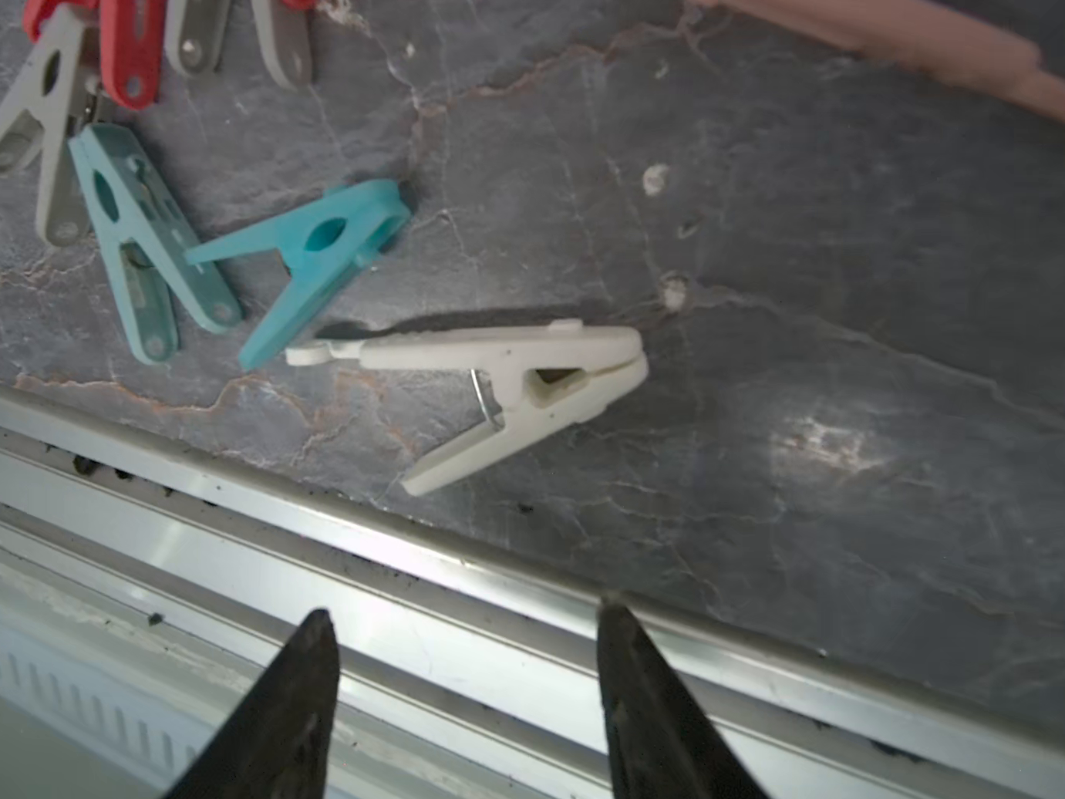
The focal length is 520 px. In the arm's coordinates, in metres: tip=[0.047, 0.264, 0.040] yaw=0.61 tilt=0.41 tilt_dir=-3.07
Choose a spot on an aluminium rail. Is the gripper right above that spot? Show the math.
Aluminium rail: pixel (427, 537)
Where the gripper would land: (509, 535)
Offset right in the picture ≈ -0.021 m
Offset up in the picture ≈ -0.005 m
Picture right, in the arm's axes = (cos(yaw), sin(yaw)) = (cos(0.61), sin(0.61)) = (0.820, 0.573)
Picture up, in the arm's axes = (-sin(yaw), cos(yaw)) = (-0.573, 0.820)
Move = offset right · picture right + offset up · picture up = -0.021 · (0.820, 0.573) + (-0.005) · (-0.573, 0.820) = (-0.014, -0.016) m
Target = tip + move = (0.047, 0.264) + (-0.014, -0.016) = (0.033, 0.248) m
Length of the move = √((-0.014)² + (-0.016)²) = 0.021 m
Lined up (within 0.02 m)? 0.021 ≥ 0.02, so no
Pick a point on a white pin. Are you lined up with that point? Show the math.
White pin: pixel (507, 376)
Where the gripper would land: (509, 535)
Offset right in the picture ≈ 0.002 m
Offset up in the picture ≈ 0.043 m
Picture right, in the arm's axes = (cos(yaw), sin(yaw)) = (cos(0.61), sin(0.61)) = (0.820, 0.573)
Picture up, in the arm's axes = (-sin(yaw), cos(yaw)) = (-0.573, 0.820)
Move = offset right · picture right + offset up · picture up = 0.002 · (0.820, 0.573) + 0.043 · (-0.573, 0.820) = (-0.023, 0.036) m
Target = tip + move = (0.047, 0.264) + (-0.023, 0.036) = (0.024, 0.300) m
Length of the move = √((-0.023)² + 0.036²) = 0.043 m
Lined up (within 0.02 m)? 0.043 ≥ 0.02, so no
